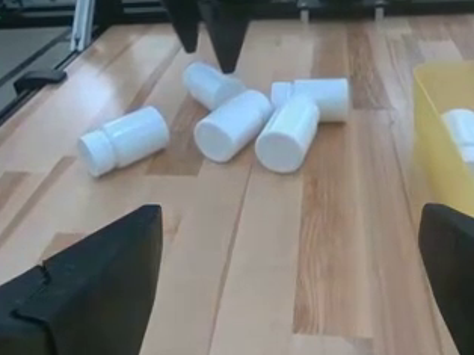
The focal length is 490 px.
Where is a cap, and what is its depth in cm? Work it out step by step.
Position in the image: (95, 145)
Endpoints: (88, 133), (106, 170)
Span in pixels = √((106 − 88)² + (170 − 133)²) = 41 px
Real span ≈ 3.4 cm
Depth = focal length × real span / span in pixels = 490 × 3.4 / 41 = 40.6 cm
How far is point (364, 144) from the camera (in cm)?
42.7
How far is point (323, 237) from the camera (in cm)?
33.3
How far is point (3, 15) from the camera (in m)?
0.843
